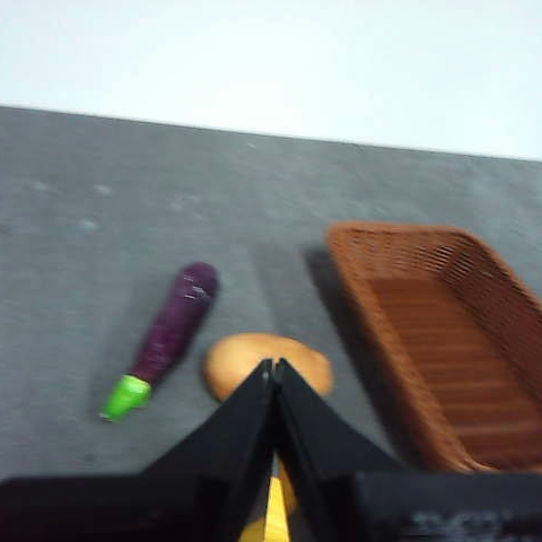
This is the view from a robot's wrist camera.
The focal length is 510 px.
So is the eggplant at (165,335) left of the fingers, or right of them? Tell me briefly. -> Should be left.
How far forward along the gripper's pointing direction does the potato at (236,360) sit relative to the gripper's fingertips? Tell me briefly. -> 20.3cm more.
From the fingertips, how far forward (along the gripper axis) is the eggplant at (165,335)? Tell me briefly. -> 23.1cm more.
Which way is the potato at (236,360) from the fingertips, left or right, and how far? Tell me briefly. -> Something like 2.7cm to the left.
